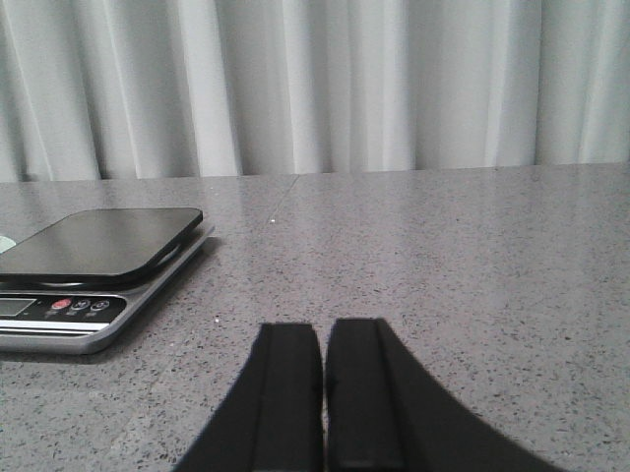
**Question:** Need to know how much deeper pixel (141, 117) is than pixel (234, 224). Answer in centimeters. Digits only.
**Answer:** 19.6

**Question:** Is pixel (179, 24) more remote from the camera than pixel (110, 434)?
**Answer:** yes

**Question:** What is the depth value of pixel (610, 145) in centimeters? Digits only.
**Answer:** 65.1

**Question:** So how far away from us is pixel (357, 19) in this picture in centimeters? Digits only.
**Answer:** 65.7

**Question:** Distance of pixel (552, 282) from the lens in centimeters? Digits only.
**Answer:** 36.1

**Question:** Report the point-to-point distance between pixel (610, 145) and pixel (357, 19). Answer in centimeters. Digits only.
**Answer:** 37.7

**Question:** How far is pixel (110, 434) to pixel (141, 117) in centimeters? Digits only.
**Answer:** 56.8

